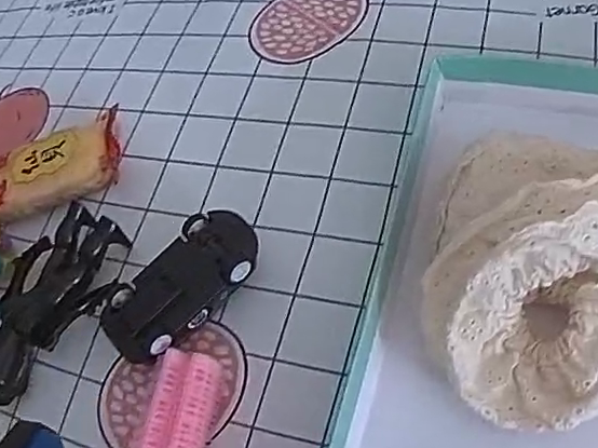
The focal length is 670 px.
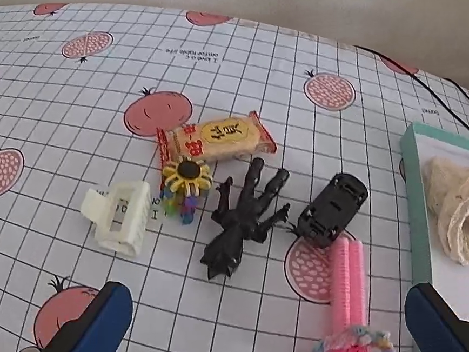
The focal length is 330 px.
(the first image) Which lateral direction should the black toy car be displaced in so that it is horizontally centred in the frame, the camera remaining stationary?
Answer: Right.
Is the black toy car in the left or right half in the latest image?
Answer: Right.
